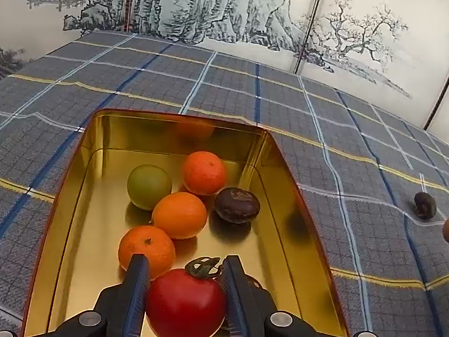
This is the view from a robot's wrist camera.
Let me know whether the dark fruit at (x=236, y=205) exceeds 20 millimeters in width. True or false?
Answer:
True
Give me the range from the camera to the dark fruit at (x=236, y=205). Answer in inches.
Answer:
Approximately 9.4 inches
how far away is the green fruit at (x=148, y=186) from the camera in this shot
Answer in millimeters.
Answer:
Approximately 231 millimeters
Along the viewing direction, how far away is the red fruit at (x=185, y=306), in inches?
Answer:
Approximately 3.9 inches
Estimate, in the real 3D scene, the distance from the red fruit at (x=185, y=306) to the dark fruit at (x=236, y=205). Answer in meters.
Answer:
Approximately 0.150 meters
